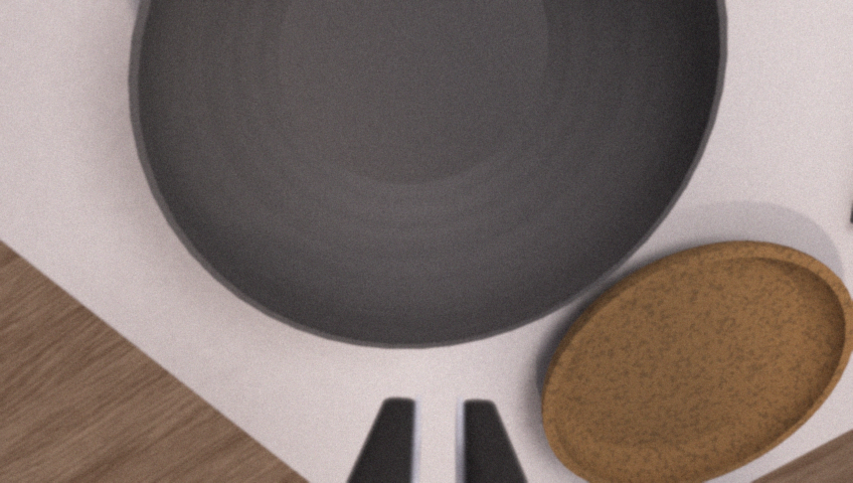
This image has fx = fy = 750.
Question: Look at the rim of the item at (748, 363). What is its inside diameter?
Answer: 0.134 meters.

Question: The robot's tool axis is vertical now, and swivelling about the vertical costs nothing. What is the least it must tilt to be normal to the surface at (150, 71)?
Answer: 75 deg.

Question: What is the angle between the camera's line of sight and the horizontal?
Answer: 55 deg.

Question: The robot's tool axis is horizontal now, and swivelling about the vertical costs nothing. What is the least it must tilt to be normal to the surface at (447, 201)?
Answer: 57 deg.

